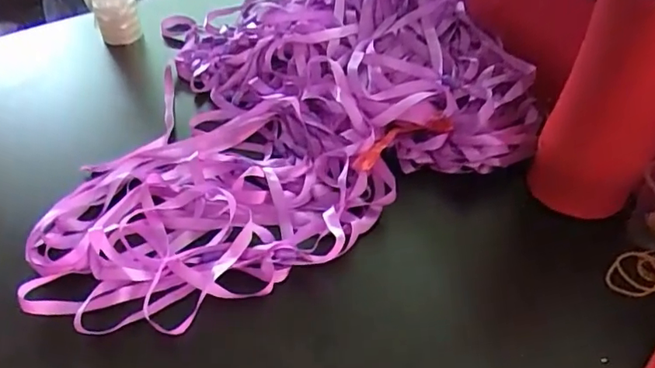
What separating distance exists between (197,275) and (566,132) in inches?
11.02

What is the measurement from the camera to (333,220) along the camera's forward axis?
406mm

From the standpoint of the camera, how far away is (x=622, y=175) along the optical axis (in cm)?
42.3

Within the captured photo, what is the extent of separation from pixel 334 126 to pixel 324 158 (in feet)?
0.107

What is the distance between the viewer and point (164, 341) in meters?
0.349

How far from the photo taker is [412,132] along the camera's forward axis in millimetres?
472

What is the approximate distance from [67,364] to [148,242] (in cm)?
10.6

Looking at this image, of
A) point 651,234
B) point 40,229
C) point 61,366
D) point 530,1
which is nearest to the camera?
point 61,366

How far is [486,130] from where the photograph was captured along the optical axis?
45.8 cm

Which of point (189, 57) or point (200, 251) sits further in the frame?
point (189, 57)

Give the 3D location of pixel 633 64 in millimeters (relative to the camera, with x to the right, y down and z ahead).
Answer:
(187, -72, 368)

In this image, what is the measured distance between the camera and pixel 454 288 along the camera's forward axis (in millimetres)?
450

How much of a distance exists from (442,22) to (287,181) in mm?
248

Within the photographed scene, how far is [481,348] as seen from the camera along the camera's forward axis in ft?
1.390

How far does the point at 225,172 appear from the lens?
465 millimetres

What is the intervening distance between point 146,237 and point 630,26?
35.1cm

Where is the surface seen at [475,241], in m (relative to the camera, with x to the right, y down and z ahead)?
(0.124, 0.050, 0.478)

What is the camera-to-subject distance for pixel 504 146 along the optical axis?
462mm

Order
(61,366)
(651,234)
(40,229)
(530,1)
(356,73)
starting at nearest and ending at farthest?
(61,366)
(40,229)
(651,234)
(356,73)
(530,1)

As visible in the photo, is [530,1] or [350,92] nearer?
[350,92]

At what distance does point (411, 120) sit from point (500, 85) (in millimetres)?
96

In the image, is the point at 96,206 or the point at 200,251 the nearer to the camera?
the point at 200,251

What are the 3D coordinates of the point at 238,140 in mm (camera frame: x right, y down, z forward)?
(-85, -41, 507)
